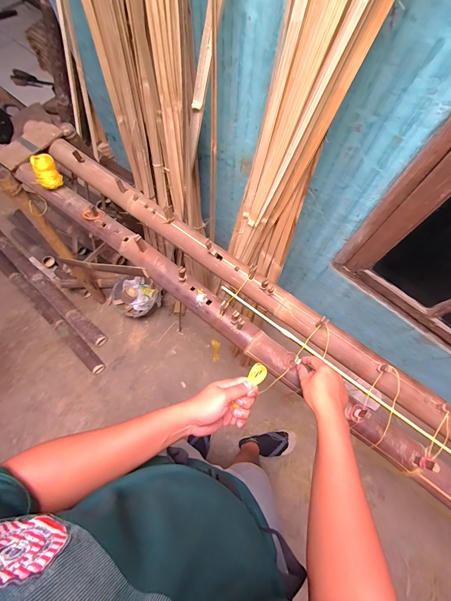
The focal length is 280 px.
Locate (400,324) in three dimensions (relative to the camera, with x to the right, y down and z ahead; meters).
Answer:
(0.637, 0.086, 1.010)

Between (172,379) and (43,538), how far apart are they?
4.166 feet

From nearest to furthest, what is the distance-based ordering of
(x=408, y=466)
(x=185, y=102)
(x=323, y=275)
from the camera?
(x=408, y=466) < (x=185, y=102) < (x=323, y=275)

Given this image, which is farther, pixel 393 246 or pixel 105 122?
pixel 105 122

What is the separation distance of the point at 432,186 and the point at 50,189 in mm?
969

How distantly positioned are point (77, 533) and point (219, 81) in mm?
992

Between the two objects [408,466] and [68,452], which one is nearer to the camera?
[68,452]

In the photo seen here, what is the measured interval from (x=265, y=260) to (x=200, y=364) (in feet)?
2.56

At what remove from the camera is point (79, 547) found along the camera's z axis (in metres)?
0.21

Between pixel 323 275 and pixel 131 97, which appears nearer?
pixel 131 97

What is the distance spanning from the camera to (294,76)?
464mm

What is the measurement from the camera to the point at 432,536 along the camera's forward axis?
1.24 metres

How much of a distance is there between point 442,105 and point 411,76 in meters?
0.08

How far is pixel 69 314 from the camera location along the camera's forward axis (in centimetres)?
150.2

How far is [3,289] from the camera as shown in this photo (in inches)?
62.77

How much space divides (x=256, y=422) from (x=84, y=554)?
1272 millimetres

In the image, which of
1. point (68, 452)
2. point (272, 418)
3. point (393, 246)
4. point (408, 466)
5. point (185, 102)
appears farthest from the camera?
point (272, 418)

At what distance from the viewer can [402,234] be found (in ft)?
2.44

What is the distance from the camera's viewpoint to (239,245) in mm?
890

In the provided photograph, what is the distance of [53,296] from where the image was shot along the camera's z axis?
1518 mm

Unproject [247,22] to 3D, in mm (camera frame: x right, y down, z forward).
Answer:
(51, -634, 633)

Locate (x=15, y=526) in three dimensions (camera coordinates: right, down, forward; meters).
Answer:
(-0.172, 0.185, 0.227)

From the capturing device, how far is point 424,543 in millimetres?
1237
